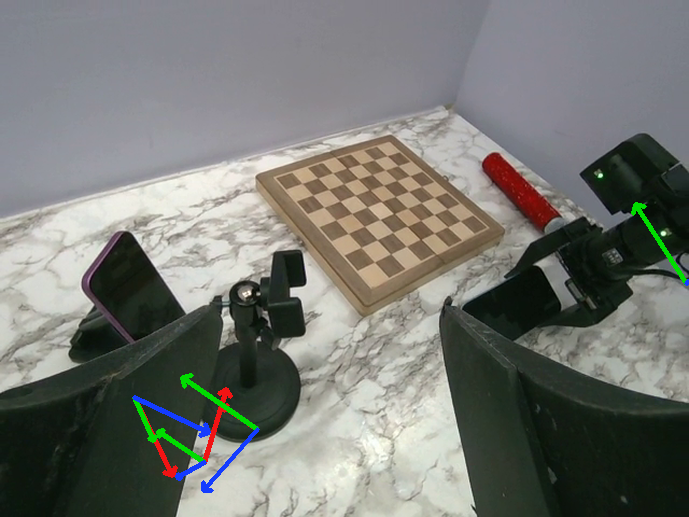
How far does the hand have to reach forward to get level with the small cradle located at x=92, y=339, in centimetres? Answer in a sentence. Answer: Projected onto the approach axis, the distance from the fingertips to the small cradle located at x=92, y=339 comes to 14.7 centimeters.
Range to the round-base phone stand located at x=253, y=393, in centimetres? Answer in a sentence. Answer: The camera is separated from the round-base phone stand located at x=253, y=393 by 44.1 centimeters.
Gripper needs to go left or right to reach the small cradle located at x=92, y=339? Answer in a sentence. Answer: With the gripper as reference, the small cradle located at x=92, y=339 sits to the left.
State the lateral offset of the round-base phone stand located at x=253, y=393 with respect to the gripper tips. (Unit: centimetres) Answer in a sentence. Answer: The horizontal offset in the image from the tool tip to the round-base phone stand located at x=253, y=393 is 9.2 centimeters left.
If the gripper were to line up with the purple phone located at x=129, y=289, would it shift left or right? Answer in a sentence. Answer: Compared with the jaws, the purple phone located at x=129, y=289 is off to the left.
